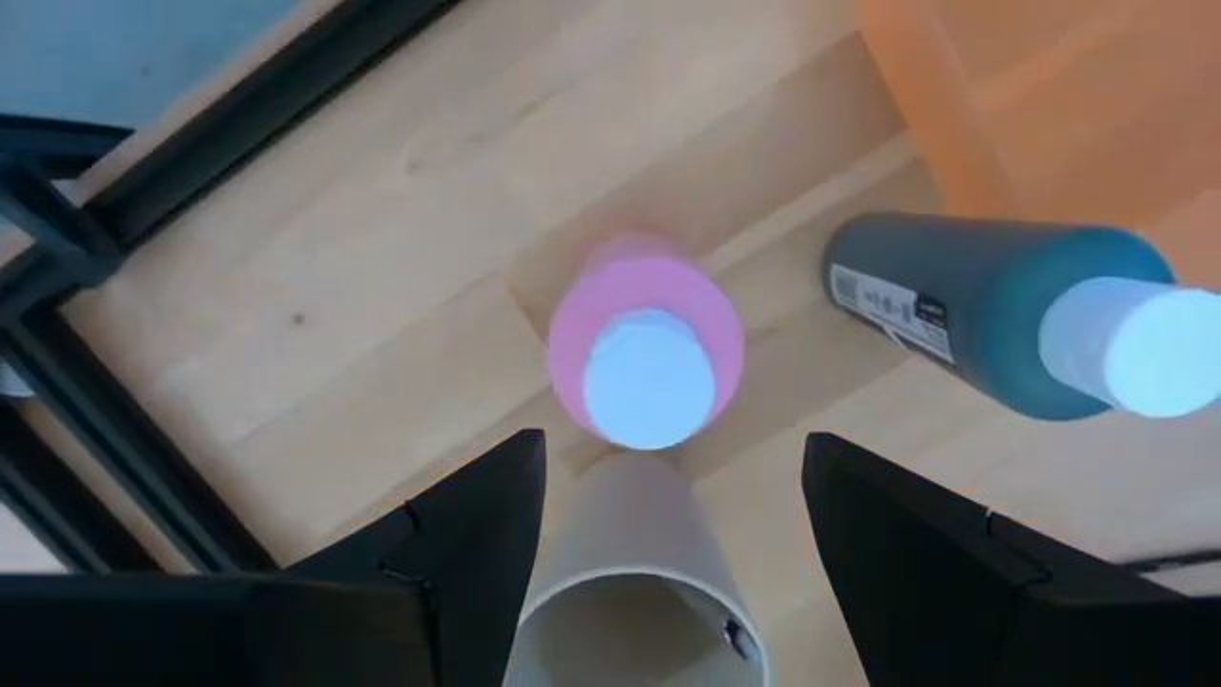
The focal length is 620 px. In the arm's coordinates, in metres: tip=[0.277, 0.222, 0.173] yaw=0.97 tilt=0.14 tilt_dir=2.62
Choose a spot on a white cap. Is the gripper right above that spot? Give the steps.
White cap: pixel (1130, 333)
Where the gripper would land: (666, 424)
Offset right in the picture ≈ 0.092 m
Offset up in the picture ≈ 0.019 m
Picture right, in the arm's axes = (cos(yaw), sin(yaw)) = (cos(0.97), sin(0.97)) = (0.565, 0.825)
Picture up, in the arm's axes = (-sin(yaw), cos(yaw)) = (-0.825, 0.565)
Move = offset right × picture right + offset up × picture up = 0.092 × (0.565, 0.825) + 0.019 × (-0.825, 0.565) = (0.036, 0.087) m
New position = tip + move = (0.277, 0.222) + (0.036, 0.087) = (0.313, 0.309) m
Distance to move = √(0.036² + 0.087²) = 0.094 m
Lined up (within 0.02 m)? 0.094 ≥ 0.02, so no
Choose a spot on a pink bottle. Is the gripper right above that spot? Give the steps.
Pink bottle: pixel (645, 325)
Where the gripper would land: (666, 424)
Offset right in the picture ≈ -0.006 m
Offset up in the picture ≈ 0.020 m
Picture right, in the arm's axes = (cos(yaw), sin(yaw)) = (cos(0.97), sin(0.97)) = (0.565, 0.825)
Picture up, in the arm's axes = (-sin(yaw), cos(yaw)) = (-0.825, 0.565)
Move = offset right × picture right + offset up × picture up = -0.006 × (0.565, 0.825) + 0.020 × (-0.825, 0.565) = (-0.020, 0.006) m
New position = tip + move = (0.277, 0.222) + (-0.020, 0.006) = (0.257, 0.228) m
Distance to move = √((-0.020)² + 0.006²) = 0.021 m
Lined up (within 0.02 m)? 0.021 ≥ 0.02, so no
